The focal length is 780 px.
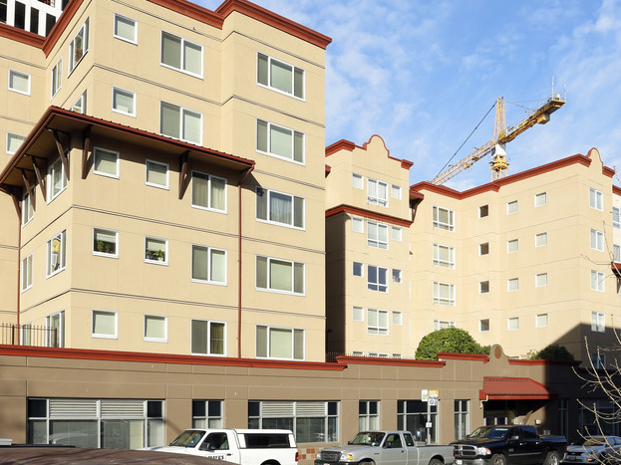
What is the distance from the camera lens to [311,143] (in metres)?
35.4

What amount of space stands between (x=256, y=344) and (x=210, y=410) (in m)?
3.78

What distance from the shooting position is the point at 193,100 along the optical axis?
106 feet

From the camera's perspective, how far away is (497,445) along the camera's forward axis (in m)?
30.2

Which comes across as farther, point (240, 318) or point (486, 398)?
point (486, 398)

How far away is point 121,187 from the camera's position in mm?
28683

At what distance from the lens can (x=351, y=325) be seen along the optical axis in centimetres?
4491

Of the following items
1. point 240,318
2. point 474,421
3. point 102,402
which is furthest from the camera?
point 474,421

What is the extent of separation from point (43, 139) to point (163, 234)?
5.80 meters

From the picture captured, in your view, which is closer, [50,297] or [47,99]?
[50,297]

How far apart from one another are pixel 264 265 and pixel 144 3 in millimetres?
11719

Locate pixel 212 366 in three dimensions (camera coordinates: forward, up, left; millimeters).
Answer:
(29025, -4964, 3606)

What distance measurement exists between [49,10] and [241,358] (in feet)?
177

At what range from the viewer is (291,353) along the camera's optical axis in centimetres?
3308

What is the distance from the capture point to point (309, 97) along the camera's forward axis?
117 feet

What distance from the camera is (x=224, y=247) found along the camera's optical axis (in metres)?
31.4

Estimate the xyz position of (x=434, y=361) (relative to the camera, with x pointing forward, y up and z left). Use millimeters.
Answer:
(38383, -6337, -6061)

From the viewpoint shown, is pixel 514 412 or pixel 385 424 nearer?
pixel 385 424

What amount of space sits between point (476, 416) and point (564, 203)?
19592 mm

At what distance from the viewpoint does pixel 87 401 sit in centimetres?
2595

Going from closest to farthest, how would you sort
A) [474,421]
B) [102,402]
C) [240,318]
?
[102,402] → [240,318] → [474,421]

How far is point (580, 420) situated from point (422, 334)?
1175 cm

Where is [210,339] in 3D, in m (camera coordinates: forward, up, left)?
(30.44, -4.13, 3.86)
